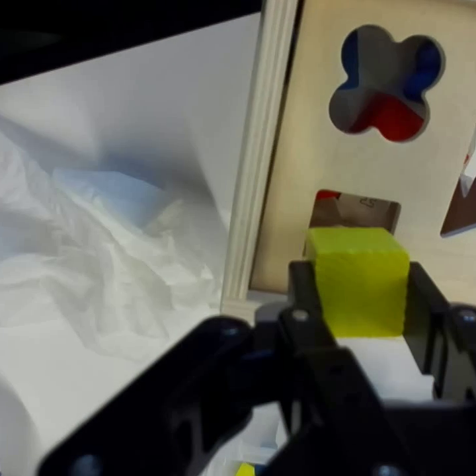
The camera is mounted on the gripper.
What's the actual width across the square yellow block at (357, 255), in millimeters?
29 mm
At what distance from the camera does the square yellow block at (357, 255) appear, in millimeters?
151 mm
